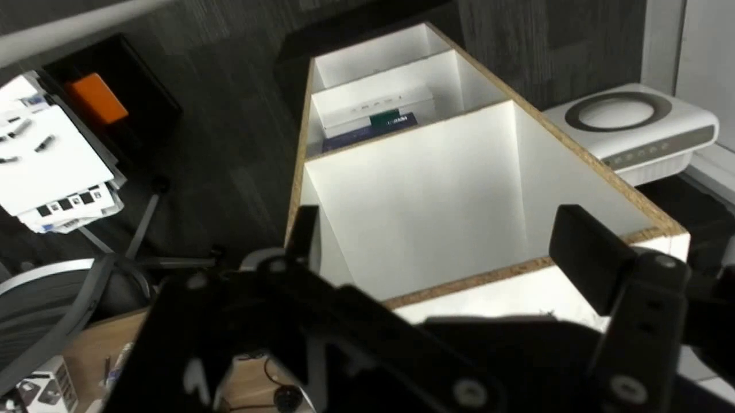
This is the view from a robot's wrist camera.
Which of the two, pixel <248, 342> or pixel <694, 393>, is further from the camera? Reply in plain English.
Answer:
Of pixel <248, 342> and pixel <694, 393>, the more remote from the camera is pixel <248, 342>.
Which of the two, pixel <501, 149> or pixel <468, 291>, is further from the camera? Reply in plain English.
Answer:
Of pixel <501, 149> and pixel <468, 291>, the more remote from the camera is pixel <501, 149>.
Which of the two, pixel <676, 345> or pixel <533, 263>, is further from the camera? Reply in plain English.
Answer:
Of pixel <676, 345> and pixel <533, 263>, the more remote from the camera is pixel <533, 263>.
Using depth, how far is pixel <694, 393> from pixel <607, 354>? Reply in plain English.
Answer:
Pixel <607, 354> lies at a distance from pixel <694, 393> of about 20 millimetres.
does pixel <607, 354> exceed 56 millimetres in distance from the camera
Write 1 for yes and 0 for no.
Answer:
1
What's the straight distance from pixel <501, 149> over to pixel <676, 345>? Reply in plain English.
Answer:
Between pixel <501, 149> and pixel <676, 345>, the distance is 538 millimetres.
